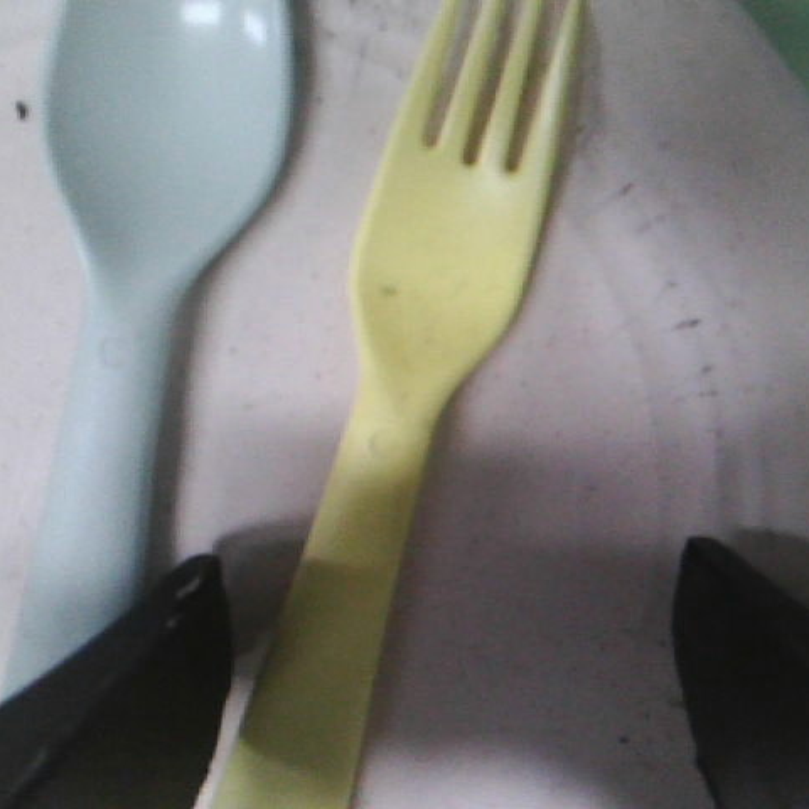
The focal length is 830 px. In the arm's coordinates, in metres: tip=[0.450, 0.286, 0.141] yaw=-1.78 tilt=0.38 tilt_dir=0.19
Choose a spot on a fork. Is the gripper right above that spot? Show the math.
Fork: pixel (449, 231)
Spot straight below the gripper: (477, 599)
Gap right in the image ~ -0.001 m
Gap up in the image ~ 0.054 m
Image right, in the arm's axes = (cos(yaw), sin(yaw)) = (cos(-1.78), sin(-1.78)) = (-0.208, -0.978)
Image up, in the arm's axes = (-sin(yaw), cos(yaw)) = (0.978, -0.208)
Move = gap right * image right + gap up * image up = -0.001 * (-0.208, -0.978) + 0.054 * (0.978, -0.208) = (0.053, -0.010) m
Goal = tip + move = (0.450, 0.286) + (0.053, -0.010) = (0.503, 0.276) m
Length of the move = sqrt(0.053**2 + (-0.010)**2) = 0.054 m
Lined up (within 0.02 m)? 0.054 >= 0.02, so no
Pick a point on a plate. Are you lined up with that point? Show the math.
Plate: pixel (700, 375)
Spot straight below the gripper: (477, 599)
Gap right in the image ~ 0.033 m
Gap up in the image ~ 0.034 m
Image right, in the arm's axes = (cos(yaw), sin(yaw)) = (cos(-1.78), sin(-1.78)) = (-0.208, -0.978)
Image up, in the arm's axes = (-sin(yaw), cos(yaw)) = (0.978, -0.208)
Move = gap right * image right + gap up * image up = 0.033 * (-0.208, -0.978) + 0.034 * (0.978, -0.208) = (0.026, -0.039) m
Goal = tip + move = (0.450, 0.286) + (0.026, -0.039) = (0.476, 0.247) m
Length of the move = sqrt(0.026**2 + (-0.039)**2) = 0.047 m
Lined up (within 0.02 m)? 0.047 >= 0.02, so no
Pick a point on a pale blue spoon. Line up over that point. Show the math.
Pale blue spoon: pixel (169, 91)
Spot straight below the gripper: (477, 599)
Gap right in the image ~ -0.039 m
Gap up in the image ~ 0.074 m
Image right, in the arm's axes = (cos(yaw), sin(yaw)) = (cos(-1.78), sin(-1.78)) = (-0.208, -0.978)
Image up, in the arm's axes = (-sin(yaw), cos(yaw)) = (0.978, -0.208)
Move = gap right * image right + gap up * image up = -0.039 * (-0.208, -0.978) + 0.074 * (0.978, -0.208) = (0.080, 0.023) m
Goal = tip + move = (0.450, 0.286) + (0.080, 0.023) = (0.530, 0.309) m
Length of the move = sqrt(0.080**2 + 0.023**2) = 0.083 m
Lined up before moving (within 0.02 m)? 0.083 >= 0.02, so no
